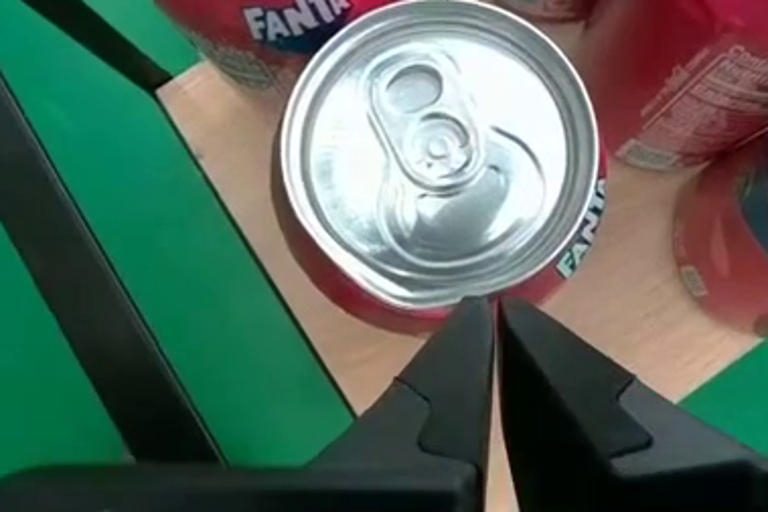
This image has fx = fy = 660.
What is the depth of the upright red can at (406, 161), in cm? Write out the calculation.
Actual size ≈ 5.6 cm
Opposite edges: (288, 201), (588, 102)
Size in the image = √((588 - 288)² + (201 - 102)²) = 316 px
Distance = focal length × actual size / size in the image = 660 × 5.6 / 316 = 11.7 cm
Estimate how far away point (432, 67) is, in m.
0.117
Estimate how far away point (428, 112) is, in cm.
11.5
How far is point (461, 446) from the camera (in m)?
0.061
